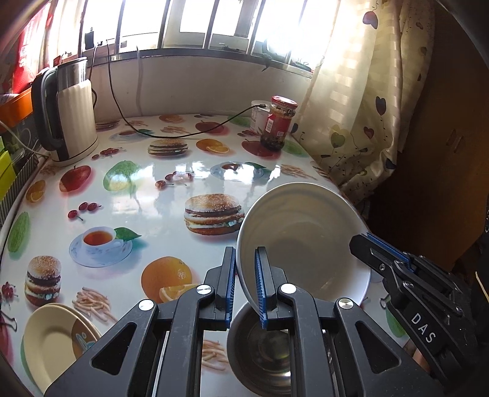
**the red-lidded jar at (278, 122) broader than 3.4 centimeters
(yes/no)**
yes

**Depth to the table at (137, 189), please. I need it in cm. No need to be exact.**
around 29 centimeters

